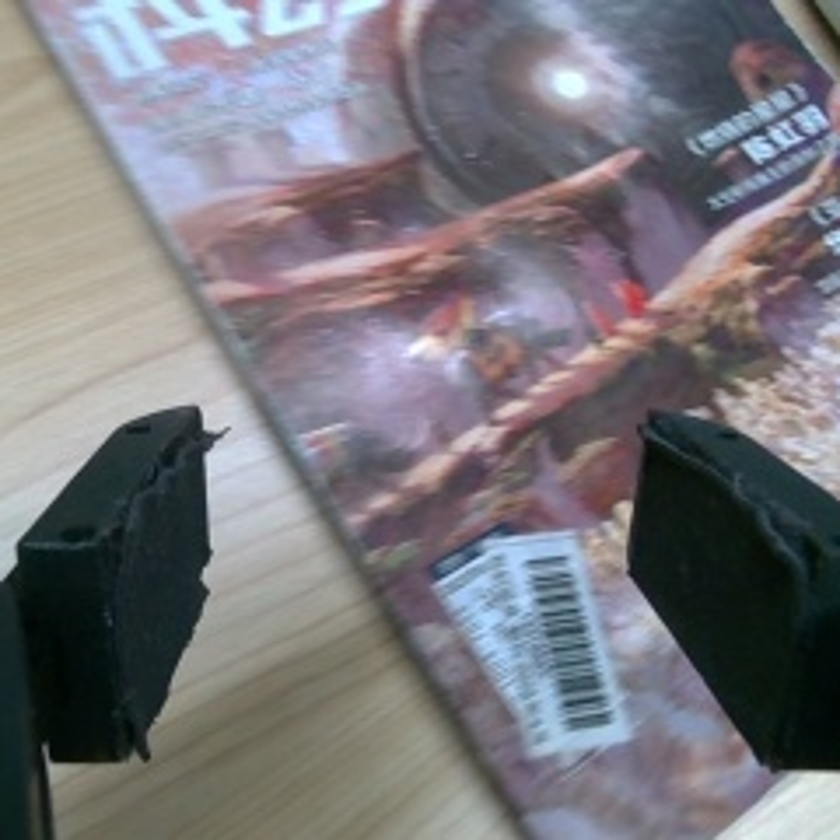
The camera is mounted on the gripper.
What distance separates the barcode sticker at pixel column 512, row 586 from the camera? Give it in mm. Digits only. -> 153
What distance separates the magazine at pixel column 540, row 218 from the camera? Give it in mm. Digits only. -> 197
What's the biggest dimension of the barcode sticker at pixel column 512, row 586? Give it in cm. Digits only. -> 4.2
